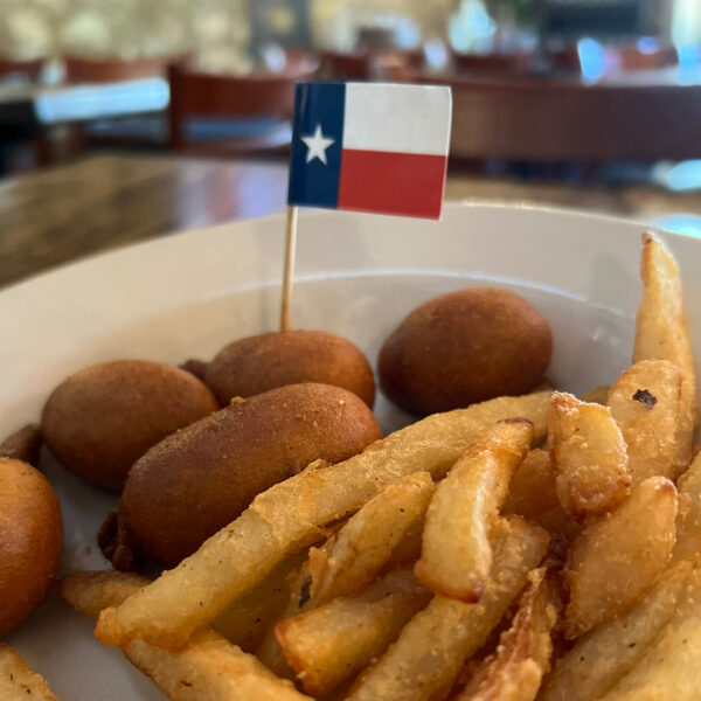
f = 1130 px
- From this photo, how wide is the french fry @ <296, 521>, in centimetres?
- 1.1 cm
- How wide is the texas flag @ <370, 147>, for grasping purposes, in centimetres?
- 3.4 cm
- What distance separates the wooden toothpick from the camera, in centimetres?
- 25.5 cm
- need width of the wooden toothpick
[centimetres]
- 0.2 cm
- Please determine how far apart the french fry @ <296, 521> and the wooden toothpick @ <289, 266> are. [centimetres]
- 8.5 cm
